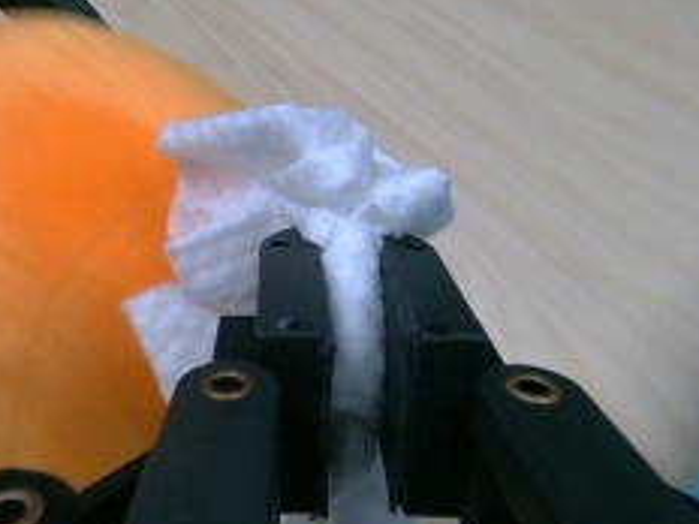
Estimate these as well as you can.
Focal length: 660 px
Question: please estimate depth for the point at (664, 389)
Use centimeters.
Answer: 22.1 centimeters

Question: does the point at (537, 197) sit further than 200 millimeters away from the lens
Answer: yes

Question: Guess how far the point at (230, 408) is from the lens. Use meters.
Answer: 0.065 meters

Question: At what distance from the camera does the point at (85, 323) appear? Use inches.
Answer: 4.2 inches

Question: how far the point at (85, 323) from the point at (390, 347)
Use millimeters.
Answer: 54 millimeters

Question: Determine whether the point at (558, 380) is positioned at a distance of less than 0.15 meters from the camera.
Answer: yes

